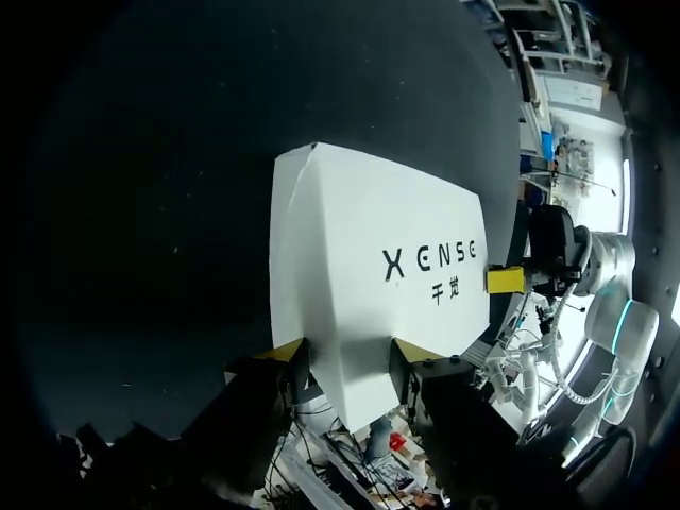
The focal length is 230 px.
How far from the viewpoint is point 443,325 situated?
6.26 inches

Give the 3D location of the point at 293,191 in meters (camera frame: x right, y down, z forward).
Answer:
(-0.027, -0.034, 0.100)

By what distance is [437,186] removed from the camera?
150mm

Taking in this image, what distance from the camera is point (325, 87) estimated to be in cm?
11.7

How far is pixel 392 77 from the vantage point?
14.4cm

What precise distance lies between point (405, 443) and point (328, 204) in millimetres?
3660

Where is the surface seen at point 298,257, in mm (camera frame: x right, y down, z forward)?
(-25, -2, 108)

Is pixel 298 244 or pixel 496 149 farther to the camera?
pixel 496 149

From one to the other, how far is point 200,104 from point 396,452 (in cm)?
355.5

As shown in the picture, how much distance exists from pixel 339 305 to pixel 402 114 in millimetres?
171

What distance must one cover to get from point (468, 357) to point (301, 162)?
2029mm

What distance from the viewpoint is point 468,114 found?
0.759 ft

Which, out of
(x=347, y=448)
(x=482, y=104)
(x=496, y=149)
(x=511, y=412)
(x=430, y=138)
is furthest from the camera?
(x=511, y=412)

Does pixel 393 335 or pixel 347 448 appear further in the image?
pixel 347 448

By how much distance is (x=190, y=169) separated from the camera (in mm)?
88

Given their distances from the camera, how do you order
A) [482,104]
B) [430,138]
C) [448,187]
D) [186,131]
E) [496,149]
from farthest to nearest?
[496,149]
[482,104]
[430,138]
[448,187]
[186,131]

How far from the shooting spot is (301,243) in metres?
0.104

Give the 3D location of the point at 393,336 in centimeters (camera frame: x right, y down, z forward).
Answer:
(2.5, 4.2, 12.3)

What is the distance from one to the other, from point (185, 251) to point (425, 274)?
144mm

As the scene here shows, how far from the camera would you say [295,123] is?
4.54 inches

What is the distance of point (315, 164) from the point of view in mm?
91

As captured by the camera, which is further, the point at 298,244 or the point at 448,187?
the point at 448,187

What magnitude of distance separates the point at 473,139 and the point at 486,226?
6.54 inches
